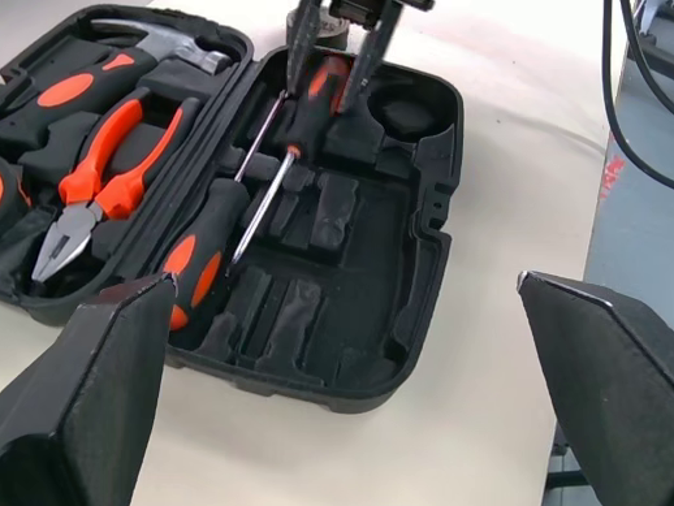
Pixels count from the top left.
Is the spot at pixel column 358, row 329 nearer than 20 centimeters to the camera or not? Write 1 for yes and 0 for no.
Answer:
0
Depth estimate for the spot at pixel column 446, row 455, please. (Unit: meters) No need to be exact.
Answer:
Around 0.23 meters.
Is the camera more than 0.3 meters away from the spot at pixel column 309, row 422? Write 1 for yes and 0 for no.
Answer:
0
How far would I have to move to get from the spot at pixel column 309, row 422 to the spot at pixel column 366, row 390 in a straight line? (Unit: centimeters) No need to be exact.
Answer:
Just about 4 centimeters.
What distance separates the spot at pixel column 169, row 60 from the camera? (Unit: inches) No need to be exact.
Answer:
Around 14 inches.
